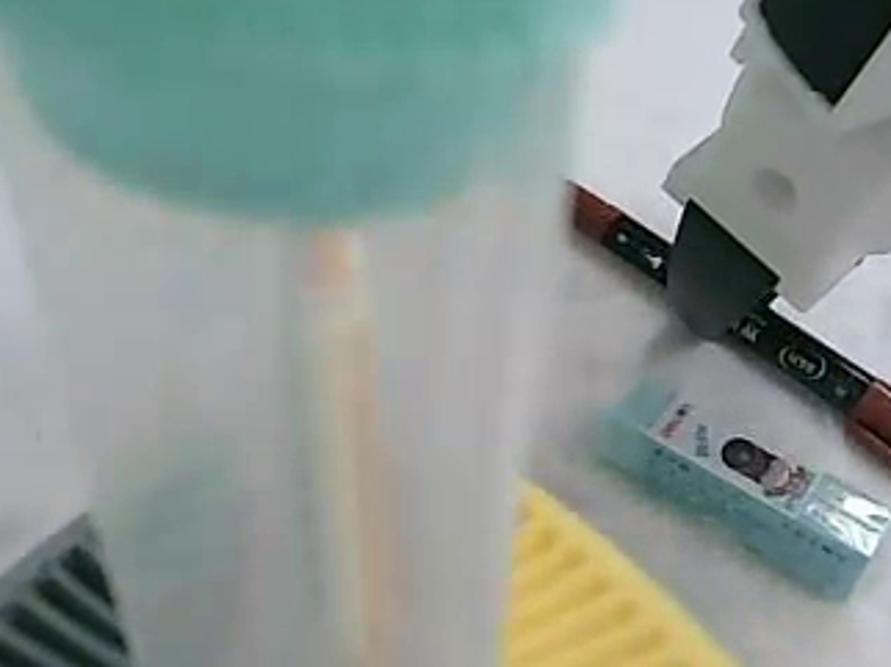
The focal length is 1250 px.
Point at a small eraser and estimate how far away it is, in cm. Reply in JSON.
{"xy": [817, 530], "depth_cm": 26.3}
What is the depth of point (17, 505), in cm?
27.1
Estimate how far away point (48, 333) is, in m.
0.306
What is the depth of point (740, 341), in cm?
31.1
